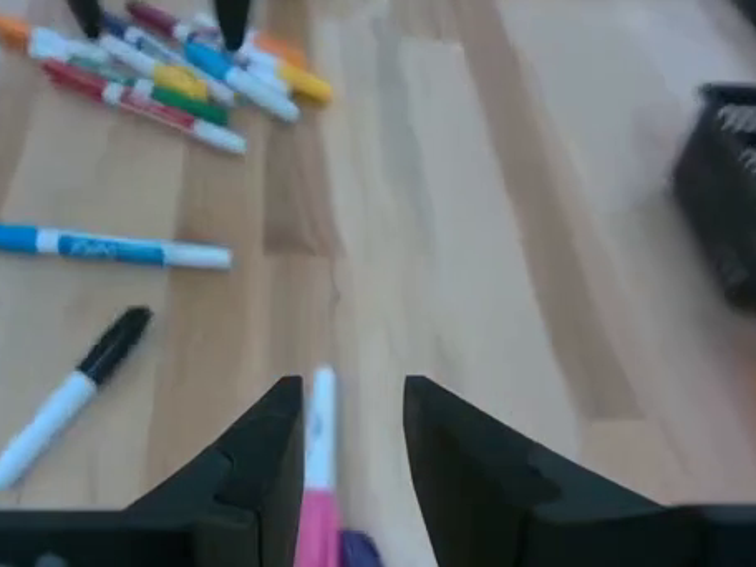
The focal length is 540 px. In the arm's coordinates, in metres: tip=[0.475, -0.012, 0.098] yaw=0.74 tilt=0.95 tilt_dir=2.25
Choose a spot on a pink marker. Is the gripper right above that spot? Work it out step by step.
Pink marker: at (317, 456)
Spot straight below the gripper: (307, 511)
Error right in the image ≈ 0.003 m
Error up in the image ≈ 0.016 m
Image right, in the arm's axes = (cos(yaw), sin(yaw)) = (cos(0.74), sin(0.74)) = (0.738, 0.674)
Image up, in the arm's axes = (-sin(yaw), cos(yaw)) = (-0.674, 0.738)
Move = error right × image right + error up × image up = 0.003 × (0.738, 0.674) + 0.016 × (-0.674, 0.738) = (-0.009, 0.014) m
Goal = tip + move = (0.475, -0.012) + (-0.009, 0.014) = (0.466, 0.002) m
Distance to move = √((-0.009)² + 0.014²) = 0.017 m
Lined up (within 0.02 m)? 0.017 < 0.02, so yes
